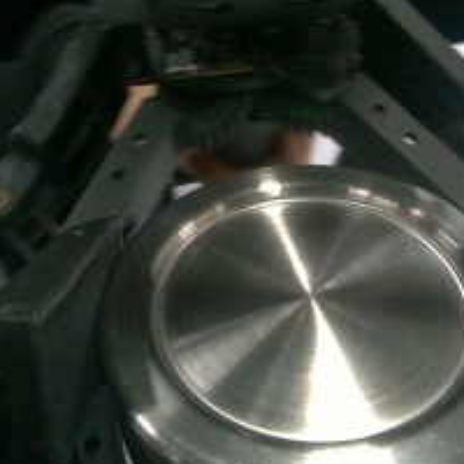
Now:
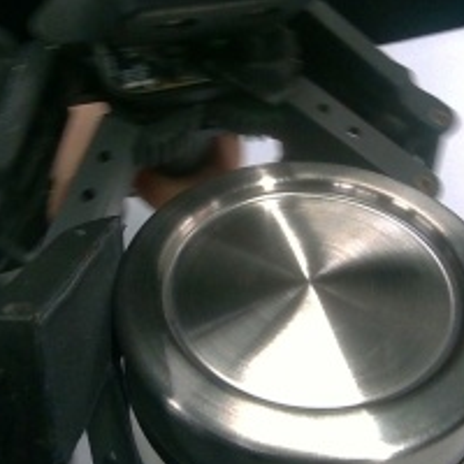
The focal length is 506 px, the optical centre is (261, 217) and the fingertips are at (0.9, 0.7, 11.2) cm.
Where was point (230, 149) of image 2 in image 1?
[296, 142]
